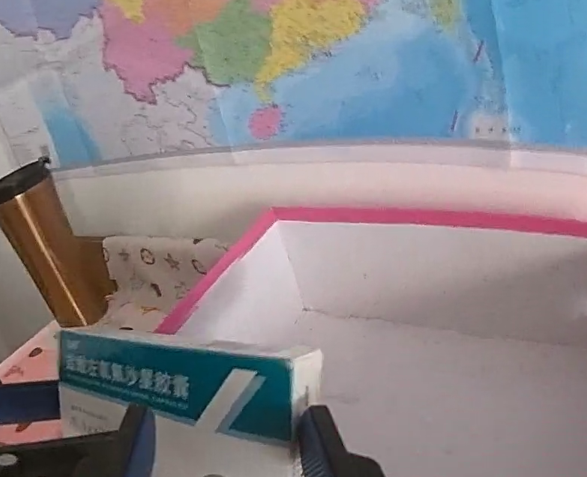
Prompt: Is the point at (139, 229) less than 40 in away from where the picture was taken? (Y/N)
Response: Y

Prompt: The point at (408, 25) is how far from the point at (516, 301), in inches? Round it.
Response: approx. 8 in

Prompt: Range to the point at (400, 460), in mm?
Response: approx. 258 mm

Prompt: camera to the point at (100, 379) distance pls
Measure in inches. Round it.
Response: approx. 6 in

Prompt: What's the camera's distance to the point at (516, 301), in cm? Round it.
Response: approx. 30 cm

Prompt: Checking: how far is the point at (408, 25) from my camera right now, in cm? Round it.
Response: approx. 29 cm

